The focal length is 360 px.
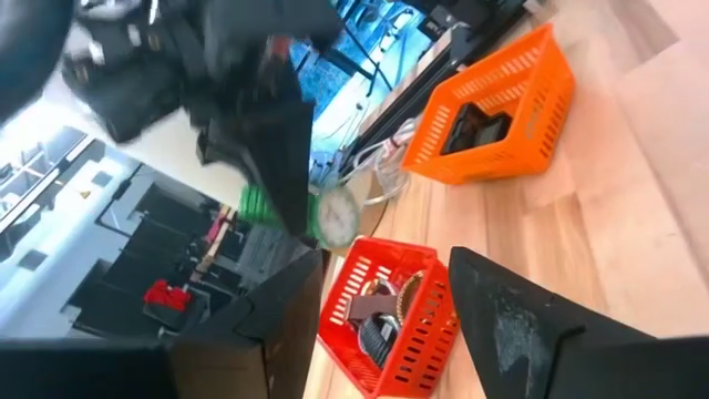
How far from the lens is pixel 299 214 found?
217 millimetres

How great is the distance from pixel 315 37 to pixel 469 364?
23.4 cm

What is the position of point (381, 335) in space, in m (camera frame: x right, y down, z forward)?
(0.020, 0.110, 0.298)

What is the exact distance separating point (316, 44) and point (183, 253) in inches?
149.75

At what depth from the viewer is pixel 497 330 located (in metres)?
0.077

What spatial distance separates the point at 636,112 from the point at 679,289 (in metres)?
0.127

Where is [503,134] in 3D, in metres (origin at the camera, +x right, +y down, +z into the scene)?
(0.137, -0.064, 0.334)

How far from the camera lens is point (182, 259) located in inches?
137.14

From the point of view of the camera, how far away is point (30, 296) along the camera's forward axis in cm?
302.8

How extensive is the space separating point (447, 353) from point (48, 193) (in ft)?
13.984

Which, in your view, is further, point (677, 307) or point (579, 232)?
point (579, 232)

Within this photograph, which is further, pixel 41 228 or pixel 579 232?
pixel 41 228

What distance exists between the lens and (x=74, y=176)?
3461 mm

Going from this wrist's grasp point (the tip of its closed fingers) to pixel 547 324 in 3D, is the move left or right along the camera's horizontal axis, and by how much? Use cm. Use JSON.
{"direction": "right", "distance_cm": 2.3}

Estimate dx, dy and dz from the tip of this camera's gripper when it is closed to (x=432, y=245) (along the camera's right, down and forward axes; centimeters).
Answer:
(6.7, 2.4, 25.7)

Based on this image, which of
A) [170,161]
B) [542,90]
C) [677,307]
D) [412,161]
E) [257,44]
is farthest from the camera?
[170,161]

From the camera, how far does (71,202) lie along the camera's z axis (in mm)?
3378

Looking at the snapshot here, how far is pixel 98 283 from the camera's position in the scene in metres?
3.180

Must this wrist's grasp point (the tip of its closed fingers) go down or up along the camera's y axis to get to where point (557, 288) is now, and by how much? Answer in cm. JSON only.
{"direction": "down", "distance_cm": 3.5}

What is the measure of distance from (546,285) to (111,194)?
4.175 m

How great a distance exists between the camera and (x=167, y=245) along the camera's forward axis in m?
3.497

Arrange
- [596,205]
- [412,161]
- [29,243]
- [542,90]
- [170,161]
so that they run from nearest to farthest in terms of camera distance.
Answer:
[596,205]
[542,90]
[412,161]
[170,161]
[29,243]

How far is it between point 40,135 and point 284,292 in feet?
15.129

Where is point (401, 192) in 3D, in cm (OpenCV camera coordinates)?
(6.1, -1.4, 49.2)

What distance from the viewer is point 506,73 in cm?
33.3

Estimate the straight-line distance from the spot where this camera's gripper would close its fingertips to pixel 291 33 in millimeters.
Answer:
100

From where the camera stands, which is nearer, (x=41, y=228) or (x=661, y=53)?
(x=661, y=53)
